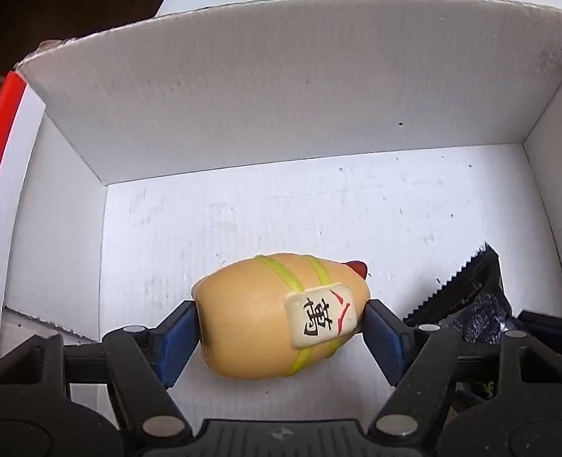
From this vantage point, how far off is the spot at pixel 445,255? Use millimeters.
205 mm
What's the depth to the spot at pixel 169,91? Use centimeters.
17.5 cm
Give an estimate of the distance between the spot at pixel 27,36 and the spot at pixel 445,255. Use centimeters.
206.3 cm
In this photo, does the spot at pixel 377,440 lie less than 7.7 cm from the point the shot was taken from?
yes
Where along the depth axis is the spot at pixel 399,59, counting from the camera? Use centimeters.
16.7 cm
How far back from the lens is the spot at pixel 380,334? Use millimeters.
124 mm
